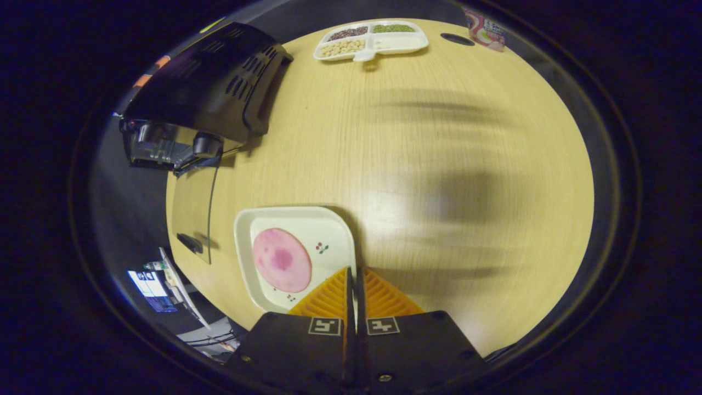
<question>What's the depth to the spot at pixel (244,316) in m?</question>
<answer>0.21</answer>
<question>Looking at this photo, what's the depth of the spot at pixel (462,245) in m?</question>
<answer>0.11</answer>
<question>Please report the distance between the lens and the spot at pixel (386,309). Answer in m.</question>
<answer>0.08</answer>
<question>The spot at pixel (306,321) or the spot at pixel (228,307): which one is nearer the camera?</question>
<answer>spot at pixel (306,321)</answer>
<question>Please determine how far apart the spot at pixel (306,321) and the spot at pixel (244,316) are. Answer in m.</question>
<answer>0.30</answer>
